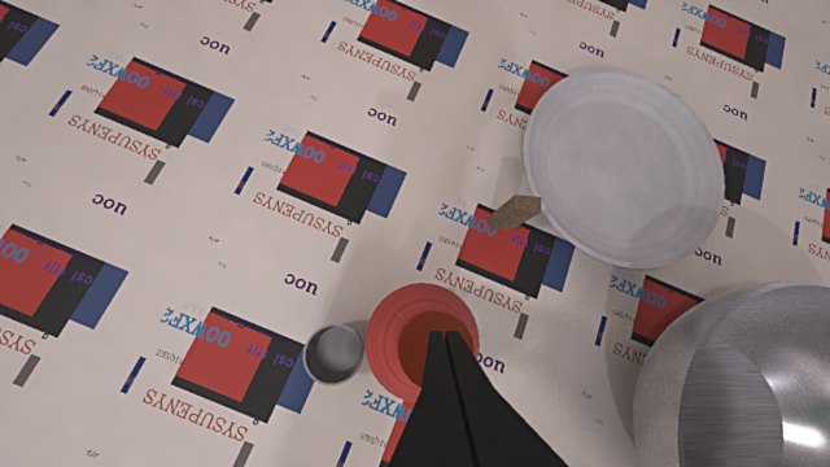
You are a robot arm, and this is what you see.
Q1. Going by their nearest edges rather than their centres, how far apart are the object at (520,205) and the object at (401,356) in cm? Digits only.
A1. 8

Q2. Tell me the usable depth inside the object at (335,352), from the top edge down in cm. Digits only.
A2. 3

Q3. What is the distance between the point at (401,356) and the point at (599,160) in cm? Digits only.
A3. 27

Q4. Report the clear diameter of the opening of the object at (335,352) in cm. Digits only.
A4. 4

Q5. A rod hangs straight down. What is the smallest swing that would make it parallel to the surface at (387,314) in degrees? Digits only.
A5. 31

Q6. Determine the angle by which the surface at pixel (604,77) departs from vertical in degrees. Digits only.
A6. 56

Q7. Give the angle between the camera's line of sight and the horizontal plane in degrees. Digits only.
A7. 76

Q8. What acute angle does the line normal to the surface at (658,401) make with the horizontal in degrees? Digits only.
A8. 8

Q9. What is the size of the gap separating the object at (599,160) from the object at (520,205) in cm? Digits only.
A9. 2

